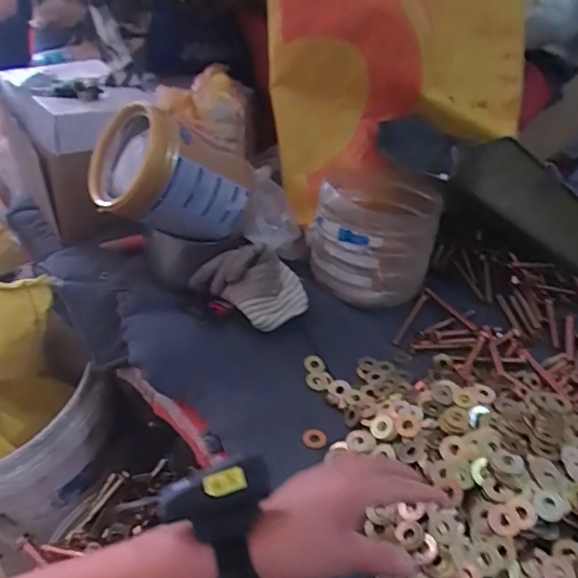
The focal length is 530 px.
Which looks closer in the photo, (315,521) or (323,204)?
(315,521)

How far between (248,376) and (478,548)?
0.282 meters

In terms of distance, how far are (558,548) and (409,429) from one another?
155 millimetres

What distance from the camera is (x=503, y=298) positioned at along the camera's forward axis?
2.465 ft

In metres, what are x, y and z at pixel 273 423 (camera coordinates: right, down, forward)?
(-0.017, 0.147, 0.582)

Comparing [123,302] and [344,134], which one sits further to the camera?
[344,134]

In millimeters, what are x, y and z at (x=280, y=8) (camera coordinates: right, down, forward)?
(-11, -375, 706)

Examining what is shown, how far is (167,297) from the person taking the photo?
685mm

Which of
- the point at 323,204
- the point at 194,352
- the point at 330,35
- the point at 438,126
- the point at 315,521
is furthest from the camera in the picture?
the point at 438,126

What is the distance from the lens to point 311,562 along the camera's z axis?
0.341m

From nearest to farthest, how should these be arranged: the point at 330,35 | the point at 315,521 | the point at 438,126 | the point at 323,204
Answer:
the point at 315,521
the point at 323,204
the point at 330,35
the point at 438,126

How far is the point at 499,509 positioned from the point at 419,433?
10.0 cm

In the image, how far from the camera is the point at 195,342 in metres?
0.618

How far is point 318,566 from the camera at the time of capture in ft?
1.122

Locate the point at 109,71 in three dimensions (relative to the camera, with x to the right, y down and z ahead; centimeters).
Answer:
(-32.7, -39.7, 96.4)

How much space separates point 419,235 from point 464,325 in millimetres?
143

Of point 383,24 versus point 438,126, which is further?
point 438,126

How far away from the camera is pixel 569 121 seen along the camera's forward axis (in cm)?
98.3

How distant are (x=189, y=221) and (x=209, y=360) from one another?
172mm

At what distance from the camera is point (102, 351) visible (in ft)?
2.222

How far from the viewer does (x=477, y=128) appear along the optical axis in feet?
2.811

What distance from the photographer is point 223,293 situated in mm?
649

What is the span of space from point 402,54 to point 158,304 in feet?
1.626
